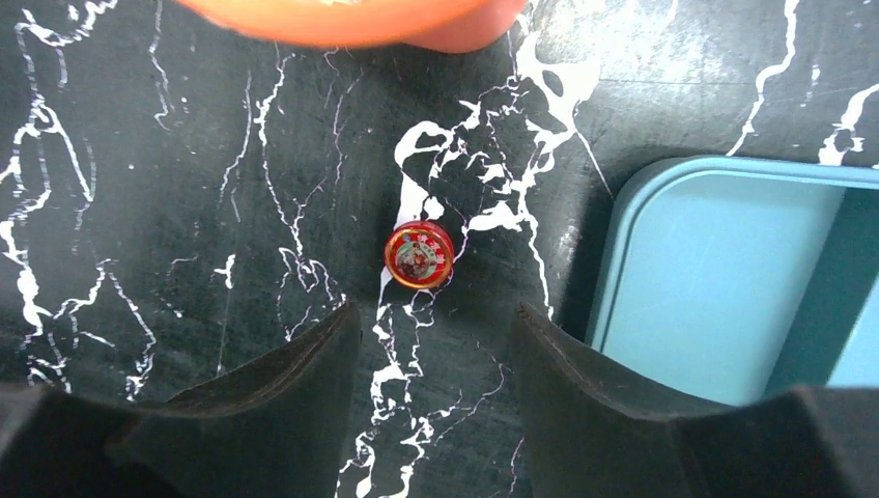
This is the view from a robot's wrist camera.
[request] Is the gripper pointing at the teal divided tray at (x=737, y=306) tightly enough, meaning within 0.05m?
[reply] nope
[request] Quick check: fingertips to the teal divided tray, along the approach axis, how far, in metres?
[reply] around 0.01m
